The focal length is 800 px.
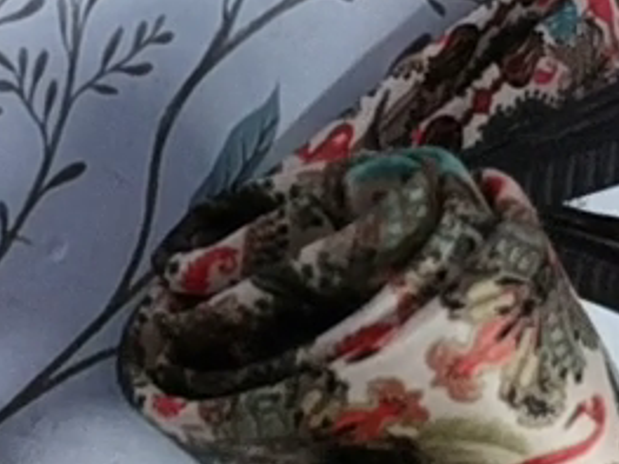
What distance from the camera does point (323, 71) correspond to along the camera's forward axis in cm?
15.3

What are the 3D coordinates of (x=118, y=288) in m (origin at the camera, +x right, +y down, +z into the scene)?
(-0.031, 0.010, 0.129)

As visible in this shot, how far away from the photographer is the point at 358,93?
0.158 meters

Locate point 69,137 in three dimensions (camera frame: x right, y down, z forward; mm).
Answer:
(-38, -14, 123)

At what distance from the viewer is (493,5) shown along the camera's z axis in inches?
6.62

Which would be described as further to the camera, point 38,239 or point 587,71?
point 587,71

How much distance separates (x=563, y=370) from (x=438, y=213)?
0.024 m

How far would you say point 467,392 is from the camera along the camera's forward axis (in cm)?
8.6

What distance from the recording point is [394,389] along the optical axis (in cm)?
8.6

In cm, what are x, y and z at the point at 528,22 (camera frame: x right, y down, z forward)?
(5.1, -4.8, 17.9)

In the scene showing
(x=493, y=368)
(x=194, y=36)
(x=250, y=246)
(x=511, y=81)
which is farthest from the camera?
(x=511, y=81)

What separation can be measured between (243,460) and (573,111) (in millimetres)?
85

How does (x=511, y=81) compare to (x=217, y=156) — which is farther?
(x=511, y=81)

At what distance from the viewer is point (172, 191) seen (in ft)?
0.440

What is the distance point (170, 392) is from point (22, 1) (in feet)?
0.208

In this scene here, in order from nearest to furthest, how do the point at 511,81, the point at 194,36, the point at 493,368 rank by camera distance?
the point at 493,368, the point at 194,36, the point at 511,81

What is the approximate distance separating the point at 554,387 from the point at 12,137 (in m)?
0.085

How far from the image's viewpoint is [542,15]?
0.598 feet

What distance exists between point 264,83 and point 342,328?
0.069 meters

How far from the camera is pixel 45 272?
121 millimetres

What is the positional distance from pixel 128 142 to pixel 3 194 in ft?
0.075

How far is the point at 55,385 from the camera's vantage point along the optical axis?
0.401 ft

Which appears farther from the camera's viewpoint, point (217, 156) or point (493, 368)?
point (217, 156)
